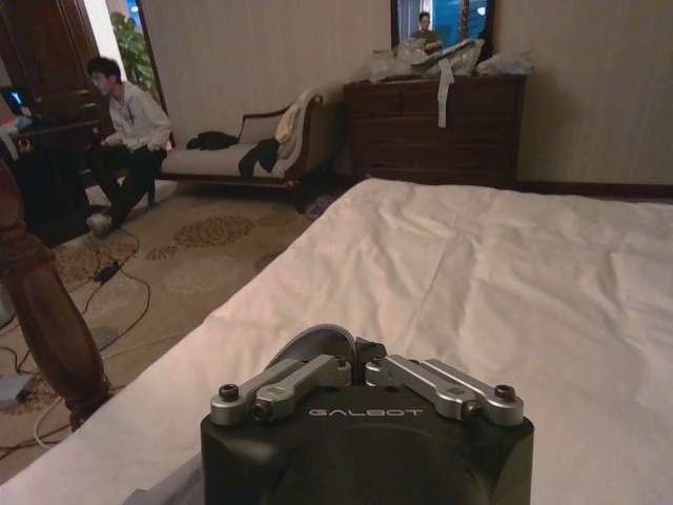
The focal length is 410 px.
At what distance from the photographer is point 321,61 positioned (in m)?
3.336

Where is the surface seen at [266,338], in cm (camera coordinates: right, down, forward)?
(-11.8, 15.2, 75.0)

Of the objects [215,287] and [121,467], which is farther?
[215,287]

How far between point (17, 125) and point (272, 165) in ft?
5.468

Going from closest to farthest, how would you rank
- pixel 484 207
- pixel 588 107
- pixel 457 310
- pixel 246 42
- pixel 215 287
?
1. pixel 457 310
2. pixel 484 207
3. pixel 215 287
4. pixel 588 107
5. pixel 246 42

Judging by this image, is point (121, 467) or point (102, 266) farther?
point (102, 266)

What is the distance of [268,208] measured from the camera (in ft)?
10.819

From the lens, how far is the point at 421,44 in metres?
2.869

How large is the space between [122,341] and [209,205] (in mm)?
1828

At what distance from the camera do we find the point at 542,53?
9.018 ft

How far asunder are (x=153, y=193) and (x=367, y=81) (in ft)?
6.850

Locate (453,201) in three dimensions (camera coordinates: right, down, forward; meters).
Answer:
(0.398, -0.174, 1.336)

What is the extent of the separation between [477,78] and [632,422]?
2.446 m

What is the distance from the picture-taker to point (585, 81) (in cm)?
272.3

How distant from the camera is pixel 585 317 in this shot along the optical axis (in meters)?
0.753

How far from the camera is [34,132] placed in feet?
8.847

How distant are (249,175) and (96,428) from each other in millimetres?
2718

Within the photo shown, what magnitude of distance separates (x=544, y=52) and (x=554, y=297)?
260.2 centimetres

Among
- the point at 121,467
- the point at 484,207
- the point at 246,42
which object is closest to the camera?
the point at 121,467

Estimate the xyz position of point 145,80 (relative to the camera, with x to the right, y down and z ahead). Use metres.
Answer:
(-2.218, -2.087, 4.882)

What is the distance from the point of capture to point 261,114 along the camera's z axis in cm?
367.7

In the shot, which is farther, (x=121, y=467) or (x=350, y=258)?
(x=350, y=258)

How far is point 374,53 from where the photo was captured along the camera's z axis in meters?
2.779
